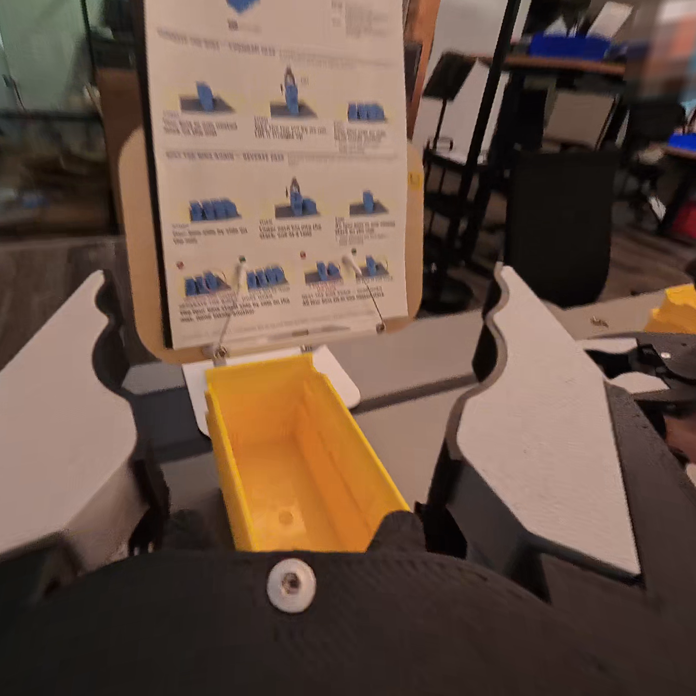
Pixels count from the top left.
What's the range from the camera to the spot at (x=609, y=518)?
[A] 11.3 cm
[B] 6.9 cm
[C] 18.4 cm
B
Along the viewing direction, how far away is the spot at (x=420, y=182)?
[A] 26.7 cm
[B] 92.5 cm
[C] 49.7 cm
C
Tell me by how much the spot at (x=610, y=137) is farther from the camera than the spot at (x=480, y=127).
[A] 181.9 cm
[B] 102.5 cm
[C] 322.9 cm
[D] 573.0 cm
B
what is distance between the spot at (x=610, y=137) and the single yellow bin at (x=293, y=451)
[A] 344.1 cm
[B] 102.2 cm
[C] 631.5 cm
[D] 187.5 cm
A
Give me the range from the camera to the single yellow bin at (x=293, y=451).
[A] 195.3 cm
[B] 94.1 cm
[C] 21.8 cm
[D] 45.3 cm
D
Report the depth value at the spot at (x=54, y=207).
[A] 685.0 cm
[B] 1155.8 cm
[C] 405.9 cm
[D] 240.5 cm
D
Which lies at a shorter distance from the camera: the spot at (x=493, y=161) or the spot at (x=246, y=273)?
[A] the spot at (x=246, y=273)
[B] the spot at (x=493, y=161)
A
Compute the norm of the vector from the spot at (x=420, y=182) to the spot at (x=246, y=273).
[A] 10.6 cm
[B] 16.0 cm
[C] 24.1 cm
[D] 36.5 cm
C
